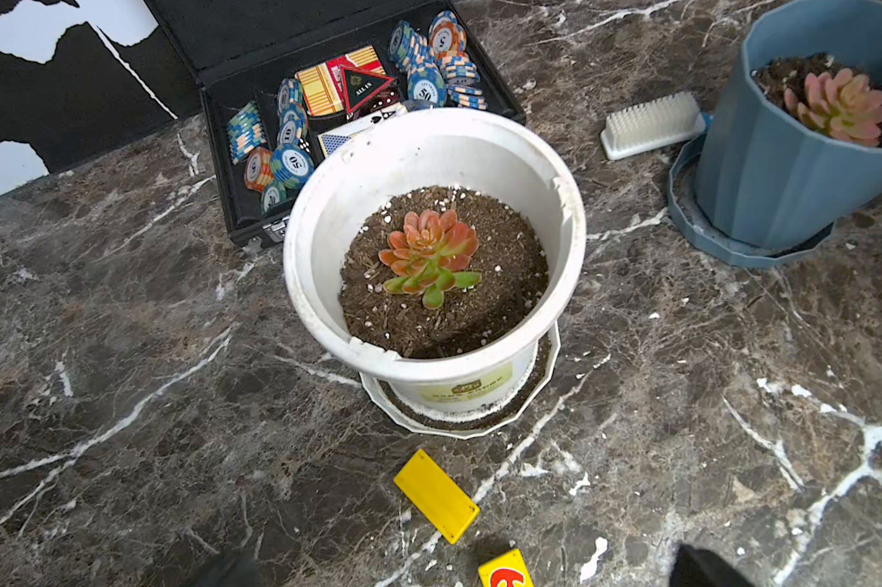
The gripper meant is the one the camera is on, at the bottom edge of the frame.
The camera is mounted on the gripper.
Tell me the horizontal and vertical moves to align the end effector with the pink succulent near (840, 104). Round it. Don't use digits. twenty-five centimetres right and eight centimetres up
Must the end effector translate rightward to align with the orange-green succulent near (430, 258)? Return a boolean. false
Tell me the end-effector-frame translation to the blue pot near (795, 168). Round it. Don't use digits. twenty-one centimetres right, five centimetres up and twenty-three centimetres forward
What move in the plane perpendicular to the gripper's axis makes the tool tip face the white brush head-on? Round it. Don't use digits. seventeen centimetres right and six centimetres up
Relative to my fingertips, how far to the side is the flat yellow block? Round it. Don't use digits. two centimetres left
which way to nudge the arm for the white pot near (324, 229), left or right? left
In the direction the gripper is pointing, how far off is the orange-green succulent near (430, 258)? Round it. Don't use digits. eighteen centimetres
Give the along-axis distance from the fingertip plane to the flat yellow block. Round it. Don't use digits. sixteen centimetres
